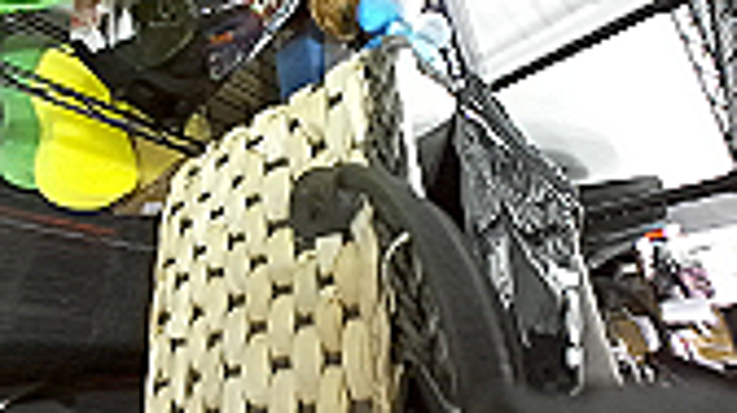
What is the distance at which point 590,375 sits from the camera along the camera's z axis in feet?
1.211

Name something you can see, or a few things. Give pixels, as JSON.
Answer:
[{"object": "yellow toy", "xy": [81, 142]}, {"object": "basket", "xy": [274, 296]}]

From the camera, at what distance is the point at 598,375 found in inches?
14.53
